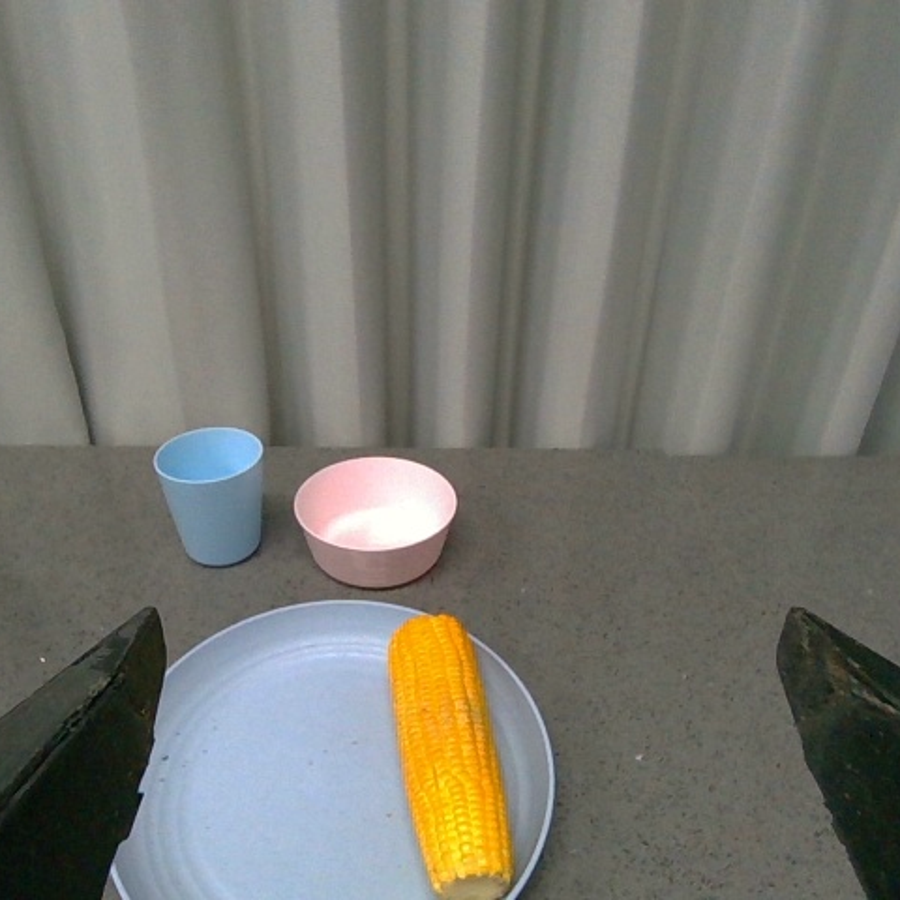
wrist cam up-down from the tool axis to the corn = Down by 0.23 metres
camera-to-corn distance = 0.37 metres
